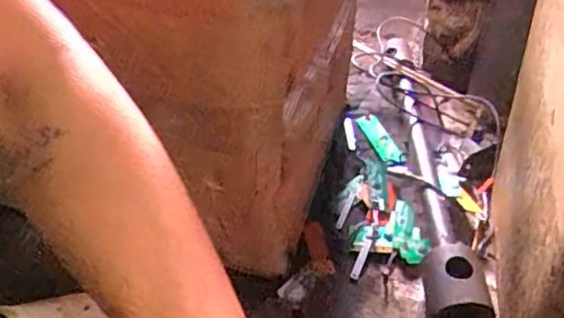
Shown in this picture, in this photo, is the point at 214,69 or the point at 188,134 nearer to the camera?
the point at 214,69

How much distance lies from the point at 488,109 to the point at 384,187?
0.529 ft

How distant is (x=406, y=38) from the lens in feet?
2.921

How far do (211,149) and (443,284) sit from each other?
25.6cm

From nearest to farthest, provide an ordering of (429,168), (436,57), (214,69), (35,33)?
(35,33)
(214,69)
(429,168)
(436,57)

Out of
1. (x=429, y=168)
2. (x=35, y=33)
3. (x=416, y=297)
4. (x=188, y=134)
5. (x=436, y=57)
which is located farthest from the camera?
(x=436, y=57)

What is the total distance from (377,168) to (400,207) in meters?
0.058

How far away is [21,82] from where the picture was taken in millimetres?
304

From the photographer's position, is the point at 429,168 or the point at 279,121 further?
the point at 429,168

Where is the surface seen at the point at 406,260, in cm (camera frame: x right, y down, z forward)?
(12.9, 10.4, 66.1)

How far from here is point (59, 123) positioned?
0.314 metres

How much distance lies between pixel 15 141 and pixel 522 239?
0.410 metres

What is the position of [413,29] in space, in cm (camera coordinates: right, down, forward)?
(17.9, -17.6, 87.1)

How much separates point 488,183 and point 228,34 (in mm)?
396

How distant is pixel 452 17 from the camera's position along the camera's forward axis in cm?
82.7

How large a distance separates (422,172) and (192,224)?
44.0 cm

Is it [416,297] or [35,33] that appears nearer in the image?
[35,33]

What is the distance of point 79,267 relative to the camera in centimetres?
33.9

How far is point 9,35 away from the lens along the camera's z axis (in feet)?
0.953

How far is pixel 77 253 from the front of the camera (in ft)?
1.104

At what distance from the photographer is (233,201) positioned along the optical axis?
1.757ft

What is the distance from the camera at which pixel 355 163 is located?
0.762 meters

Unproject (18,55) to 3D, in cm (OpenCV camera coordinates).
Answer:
(-12.4, -4.9, 29.7)
